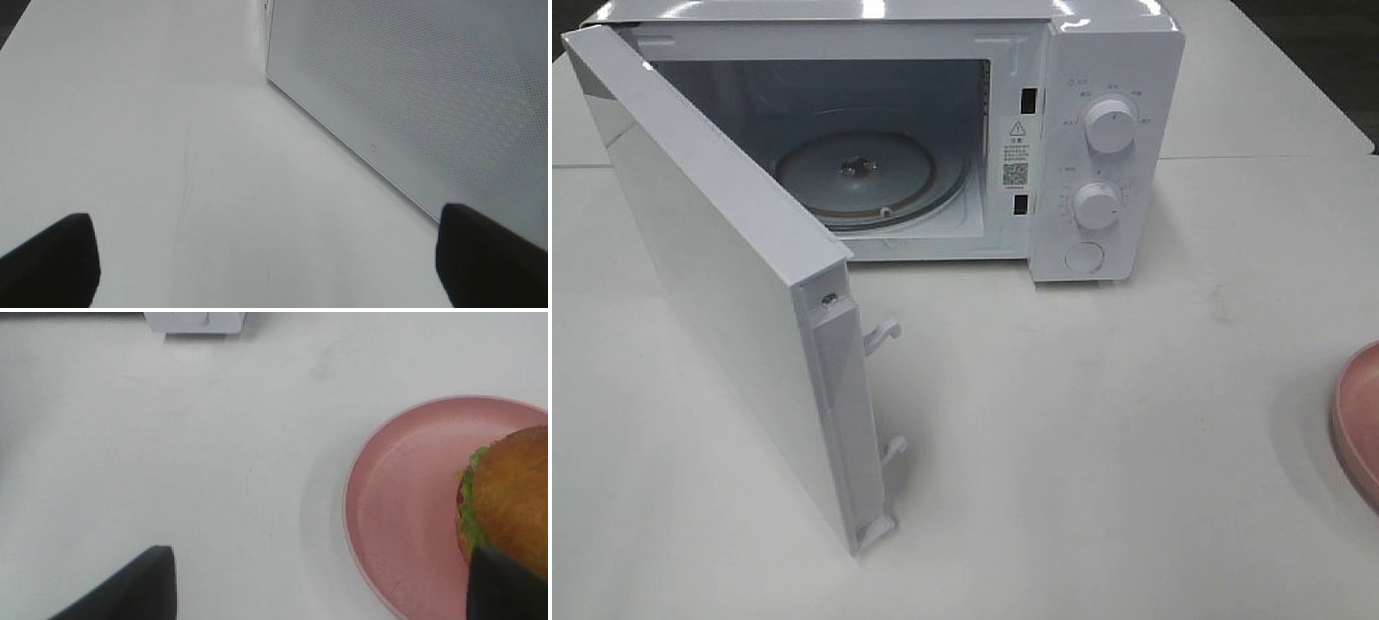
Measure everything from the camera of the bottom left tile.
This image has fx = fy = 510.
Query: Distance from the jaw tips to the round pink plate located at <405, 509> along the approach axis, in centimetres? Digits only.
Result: 25
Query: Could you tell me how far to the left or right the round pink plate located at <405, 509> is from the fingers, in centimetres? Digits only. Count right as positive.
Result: 7
